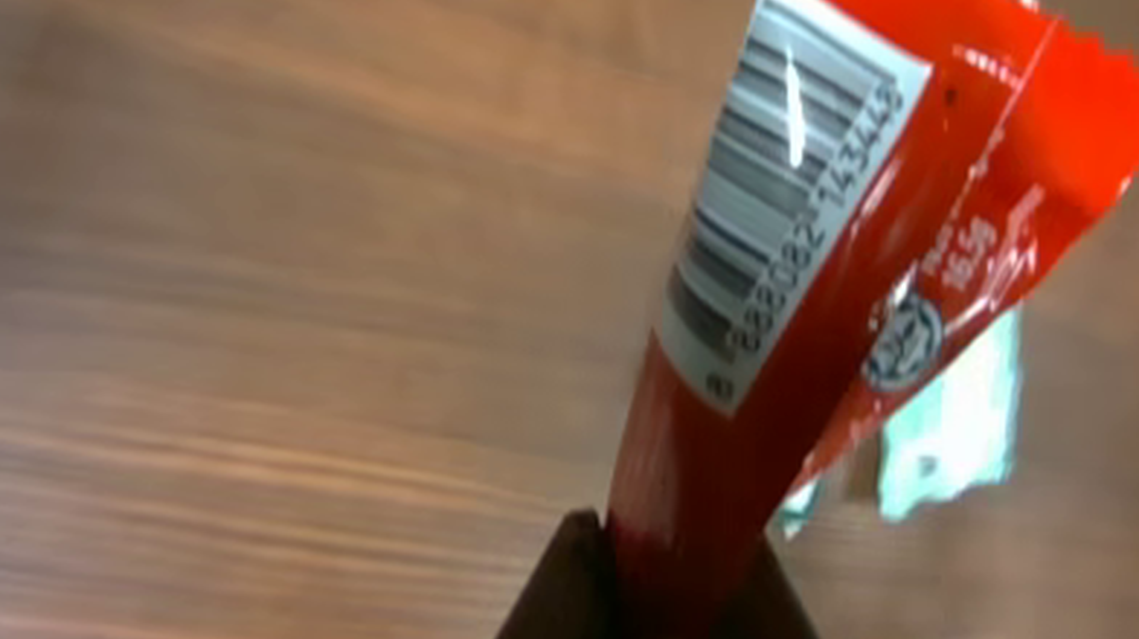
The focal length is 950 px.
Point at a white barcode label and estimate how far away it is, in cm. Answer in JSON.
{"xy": [826, 85], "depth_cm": 7.3}
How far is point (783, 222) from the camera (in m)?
0.075
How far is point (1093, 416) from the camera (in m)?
0.563
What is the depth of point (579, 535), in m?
0.084
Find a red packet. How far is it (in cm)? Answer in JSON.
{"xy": [937, 129], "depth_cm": 7.1}
